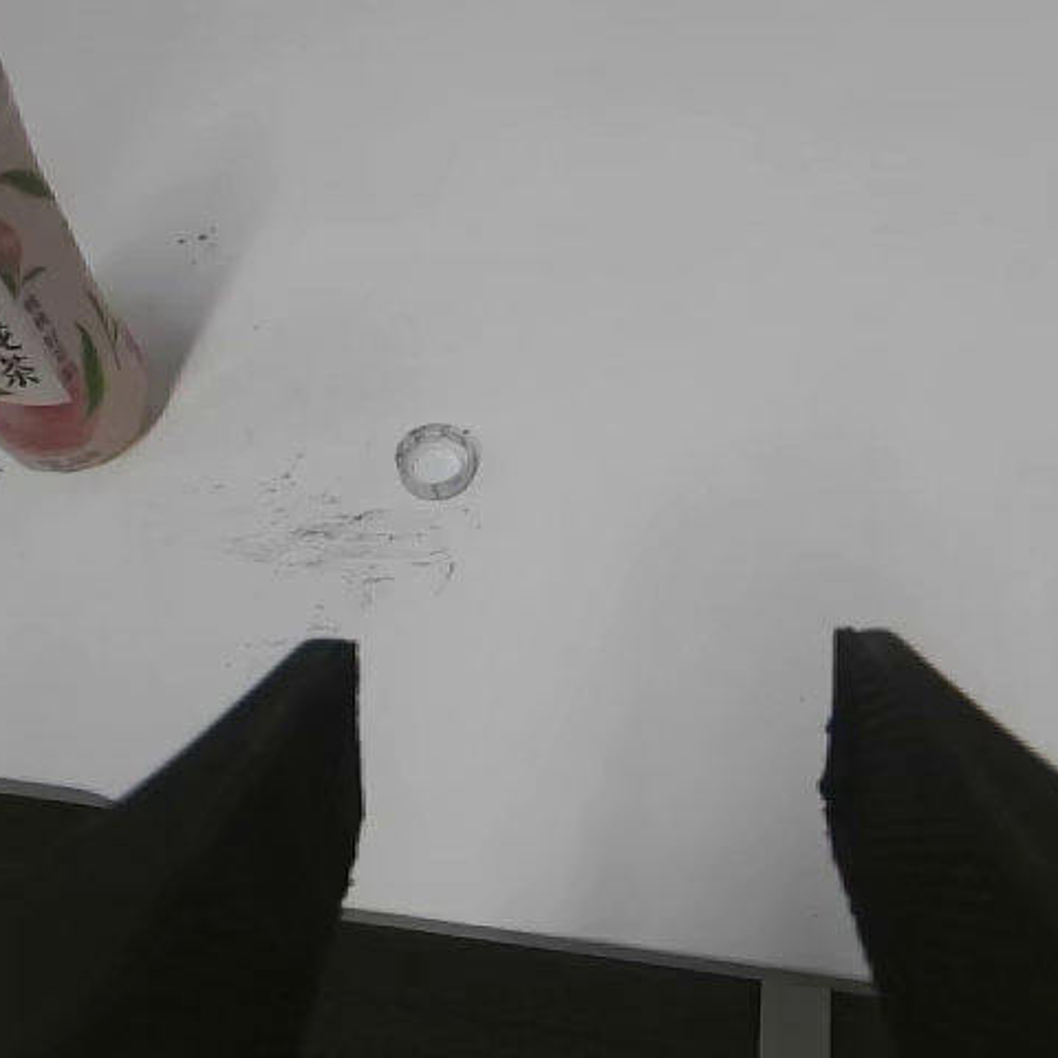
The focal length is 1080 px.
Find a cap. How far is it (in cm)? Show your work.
Location: (439, 457)
Opposite edges: (395, 461), (479, 461)
Size in pixels = 479 - 395 = 84 px
Physical size ≈ 3.4 cm
Distance = focal length × physical size / size in pixels = 1080 × 3.4 / 84 = 43.7 cm
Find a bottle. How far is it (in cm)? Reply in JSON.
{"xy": [14, 289], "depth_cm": 36.3}
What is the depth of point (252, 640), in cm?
38.7
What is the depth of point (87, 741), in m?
0.364
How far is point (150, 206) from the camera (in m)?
0.523
